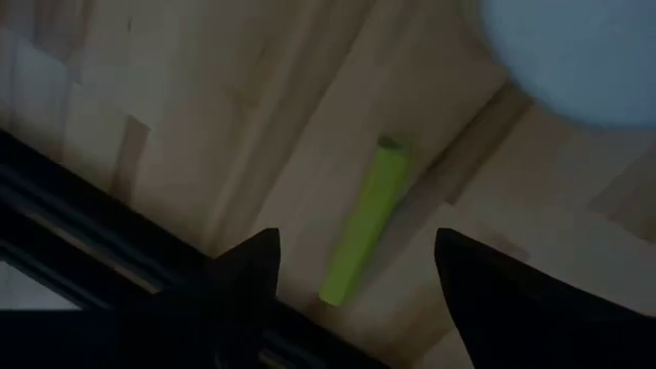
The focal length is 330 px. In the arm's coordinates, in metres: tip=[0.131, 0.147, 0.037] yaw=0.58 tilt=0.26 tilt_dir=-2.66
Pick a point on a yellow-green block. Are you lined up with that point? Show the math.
Yellow-green block: pixel (366, 222)
Going straight down, the gripper lands at: (373, 212)
Offset right in the picture: about -0.003 m
Offset up in the picture: about -0.005 m
Picture right, in the arm's axes = (cos(yaw), sin(yaw)) = (cos(0.58), sin(0.58)) = (0.836, 0.548)
Picture up, in the arm's axes = (-sin(yaw), cos(yaw)) = (-0.548, 0.836)
Move = offset right * picture right + offset up * picture up = -0.003 * (0.836, 0.548) + (-0.005) * (-0.548, 0.836) = (0.000, -0.006) m
Goal = tip + move = (0.131, 0.147) + (0.000, -0.006) = (0.131, 0.141) m
Length of the move = sqrt(0.000^2 + (-0.006)^2) = 0.006 m
Lined up (within 0.02 m)? 0.006 < 0.02, so yes
